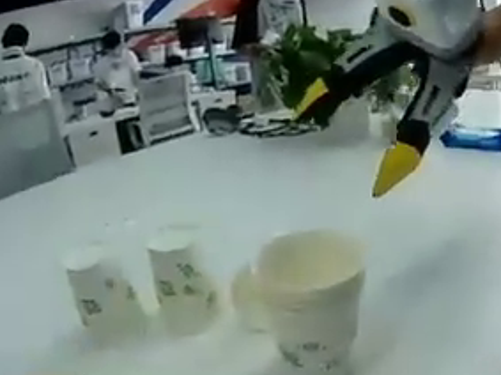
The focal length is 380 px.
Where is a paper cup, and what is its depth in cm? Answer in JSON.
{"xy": [308, 271], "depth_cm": 26.9}
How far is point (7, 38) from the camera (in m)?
1.641
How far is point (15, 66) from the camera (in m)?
1.677
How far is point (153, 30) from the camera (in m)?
4.822
